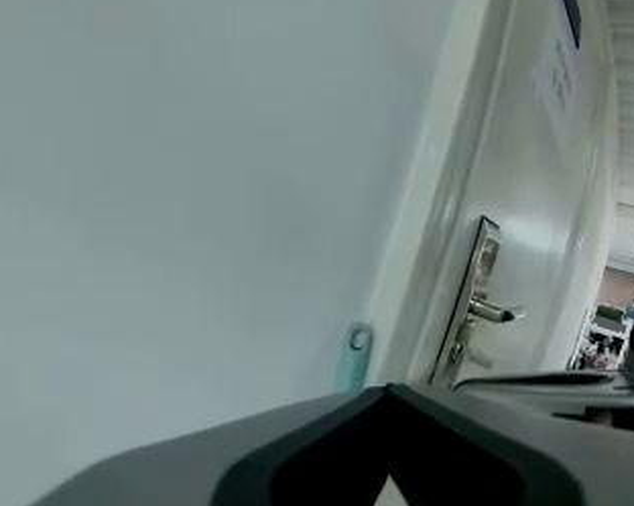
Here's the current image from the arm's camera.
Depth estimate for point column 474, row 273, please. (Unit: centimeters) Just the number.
39.2
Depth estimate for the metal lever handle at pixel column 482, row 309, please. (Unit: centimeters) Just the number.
39.0
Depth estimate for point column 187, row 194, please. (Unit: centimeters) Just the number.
17.6
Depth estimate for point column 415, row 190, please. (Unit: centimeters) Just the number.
27.5
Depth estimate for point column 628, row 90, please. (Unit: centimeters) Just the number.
135.2
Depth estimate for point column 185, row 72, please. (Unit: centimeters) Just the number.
15.3
